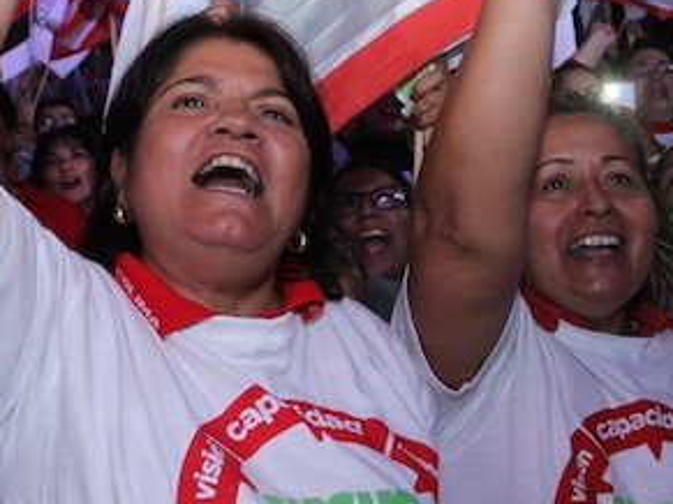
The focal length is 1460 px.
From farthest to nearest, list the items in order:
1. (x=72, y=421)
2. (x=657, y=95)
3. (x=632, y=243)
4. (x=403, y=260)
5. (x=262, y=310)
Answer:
1. (x=657, y=95)
2. (x=403, y=260)
3. (x=632, y=243)
4. (x=262, y=310)
5. (x=72, y=421)

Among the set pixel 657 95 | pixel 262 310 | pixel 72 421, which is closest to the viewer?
pixel 72 421

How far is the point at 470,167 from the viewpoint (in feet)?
6.70

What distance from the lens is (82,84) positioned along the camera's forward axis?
305 inches

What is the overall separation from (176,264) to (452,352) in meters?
0.44

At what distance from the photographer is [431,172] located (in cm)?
211

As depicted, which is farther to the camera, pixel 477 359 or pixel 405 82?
pixel 405 82

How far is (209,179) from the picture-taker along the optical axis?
2138mm

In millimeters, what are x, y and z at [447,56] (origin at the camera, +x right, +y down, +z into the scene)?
(216, -382, 2871)

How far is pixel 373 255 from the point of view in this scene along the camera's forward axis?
4.52 metres

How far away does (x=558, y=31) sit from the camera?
2.97 metres

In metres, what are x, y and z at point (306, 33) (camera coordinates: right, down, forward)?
(-0.05, -0.41, 2.71)

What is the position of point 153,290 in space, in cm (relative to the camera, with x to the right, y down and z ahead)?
(-26, 6, 207)

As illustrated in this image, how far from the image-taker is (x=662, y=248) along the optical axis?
3159 millimetres

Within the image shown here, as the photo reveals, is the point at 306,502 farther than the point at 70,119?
No

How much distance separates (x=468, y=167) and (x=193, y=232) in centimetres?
40

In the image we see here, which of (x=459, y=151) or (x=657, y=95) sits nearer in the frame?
(x=459, y=151)

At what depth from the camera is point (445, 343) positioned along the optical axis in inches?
88.6

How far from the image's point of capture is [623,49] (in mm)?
5957

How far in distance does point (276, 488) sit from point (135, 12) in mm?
960

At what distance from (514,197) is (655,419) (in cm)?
61

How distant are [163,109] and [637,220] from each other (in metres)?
0.99

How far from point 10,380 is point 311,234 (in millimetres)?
710
